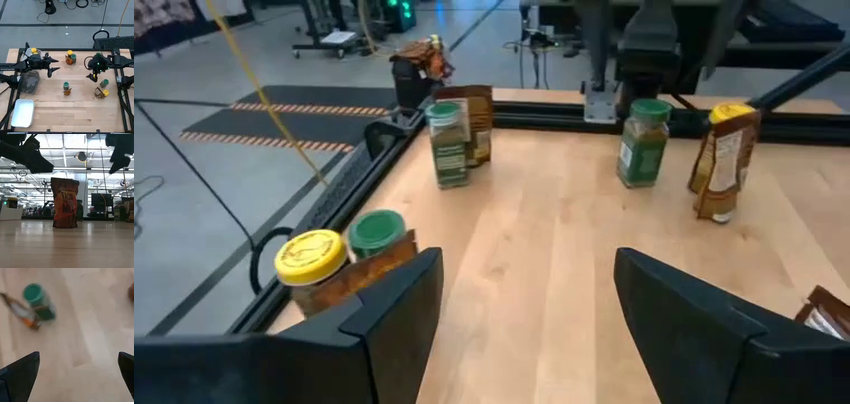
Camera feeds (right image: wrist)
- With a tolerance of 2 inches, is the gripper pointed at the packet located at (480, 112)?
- Yes.
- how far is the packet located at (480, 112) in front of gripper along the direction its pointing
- 40.6 centimeters or so.
